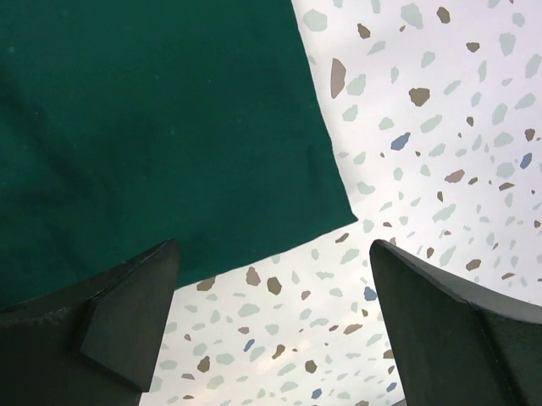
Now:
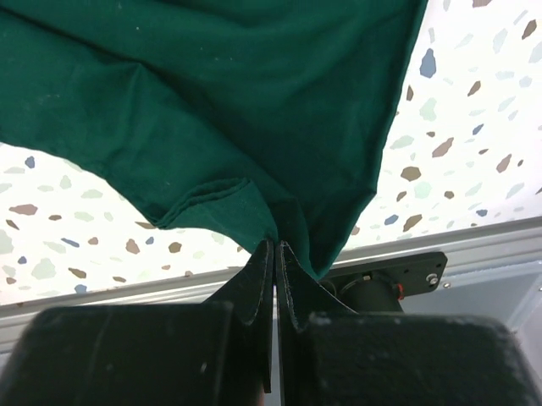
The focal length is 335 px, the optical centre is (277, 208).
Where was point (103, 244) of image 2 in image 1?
out of view
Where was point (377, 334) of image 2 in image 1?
on the gripper
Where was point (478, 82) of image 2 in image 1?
hidden
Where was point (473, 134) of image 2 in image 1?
hidden
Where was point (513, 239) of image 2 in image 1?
hidden
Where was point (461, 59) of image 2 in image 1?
hidden
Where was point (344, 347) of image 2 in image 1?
on the gripper
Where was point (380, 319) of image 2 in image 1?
on the gripper
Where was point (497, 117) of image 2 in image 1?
hidden
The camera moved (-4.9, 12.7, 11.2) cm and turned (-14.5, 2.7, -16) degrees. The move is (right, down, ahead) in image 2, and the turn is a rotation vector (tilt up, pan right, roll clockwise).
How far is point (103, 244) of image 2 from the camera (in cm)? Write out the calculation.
Match in image 1: out of view, so can't triangulate
Estimated depth ≈ 31.0 cm
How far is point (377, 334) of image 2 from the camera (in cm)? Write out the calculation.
Match in image 1: it moves with the camera, so can't triangulate
Estimated depth ≈ 3.2 cm
